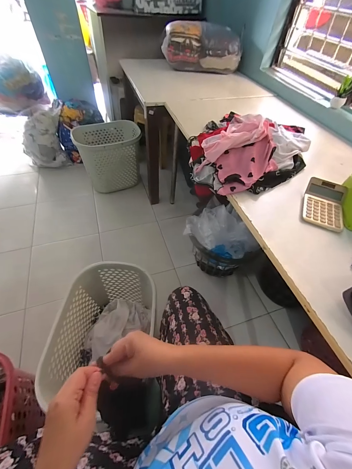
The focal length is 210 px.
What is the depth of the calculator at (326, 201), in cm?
59.1
